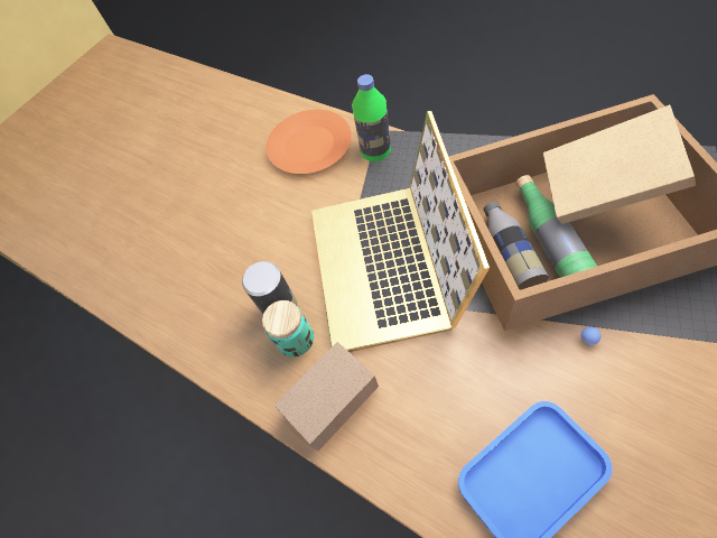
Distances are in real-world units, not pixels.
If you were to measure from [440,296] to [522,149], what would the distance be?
312mm

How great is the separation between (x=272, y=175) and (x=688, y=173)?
0.767 meters

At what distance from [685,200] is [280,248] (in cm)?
75.1

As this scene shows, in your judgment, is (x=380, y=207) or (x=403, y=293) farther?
(x=380, y=207)

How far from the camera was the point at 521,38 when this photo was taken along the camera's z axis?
2408 mm

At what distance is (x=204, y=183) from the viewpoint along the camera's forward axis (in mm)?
1060

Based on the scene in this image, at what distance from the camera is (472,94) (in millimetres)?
2258

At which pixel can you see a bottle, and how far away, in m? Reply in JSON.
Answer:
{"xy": [553, 232], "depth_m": 0.804}

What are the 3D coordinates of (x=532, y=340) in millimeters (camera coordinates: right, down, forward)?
(290, 119, 778)

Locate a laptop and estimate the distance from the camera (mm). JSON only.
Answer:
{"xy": [400, 256], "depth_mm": 878}

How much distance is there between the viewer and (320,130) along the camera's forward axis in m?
1.086

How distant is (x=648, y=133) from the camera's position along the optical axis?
72.8 centimetres

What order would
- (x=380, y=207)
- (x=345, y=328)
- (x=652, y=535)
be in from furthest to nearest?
(x=380, y=207), (x=345, y=328), (x=652, y=535)

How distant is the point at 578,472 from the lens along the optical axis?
671mm

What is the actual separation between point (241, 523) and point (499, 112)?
1971mm

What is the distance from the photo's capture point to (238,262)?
36.95 inches

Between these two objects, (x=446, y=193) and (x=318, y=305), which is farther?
(x=318, y=305)

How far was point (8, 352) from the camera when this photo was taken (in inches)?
74.79

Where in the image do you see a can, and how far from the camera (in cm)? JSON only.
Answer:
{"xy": [266, 285], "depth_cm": 76.0}

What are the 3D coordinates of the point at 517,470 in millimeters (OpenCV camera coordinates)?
(232, 294, 684)

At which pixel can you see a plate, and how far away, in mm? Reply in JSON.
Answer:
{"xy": [308, 141], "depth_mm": 1073}
